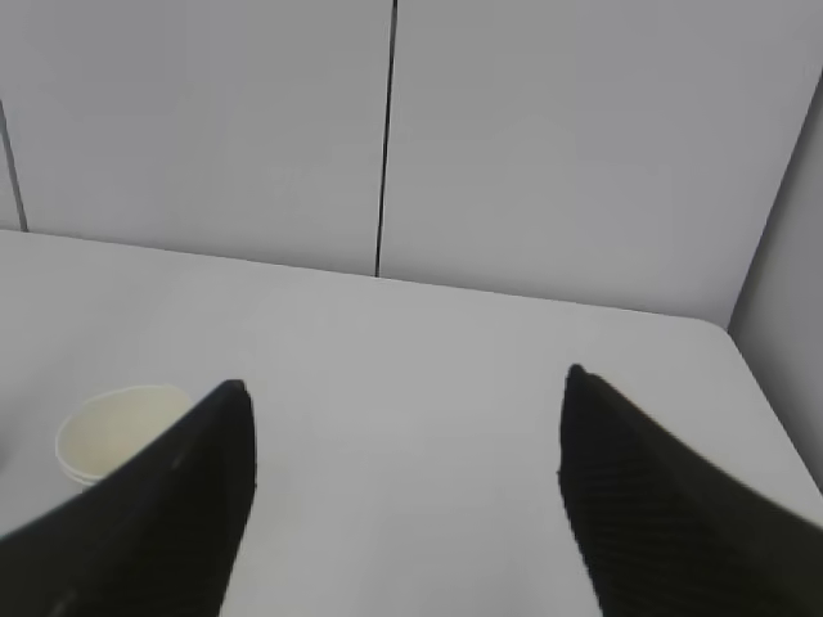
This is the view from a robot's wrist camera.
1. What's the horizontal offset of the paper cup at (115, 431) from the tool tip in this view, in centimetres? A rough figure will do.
17 cm to the left
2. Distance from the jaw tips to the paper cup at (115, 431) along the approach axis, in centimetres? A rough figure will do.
21 cm
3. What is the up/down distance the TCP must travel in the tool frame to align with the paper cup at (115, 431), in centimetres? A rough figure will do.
16 cm down
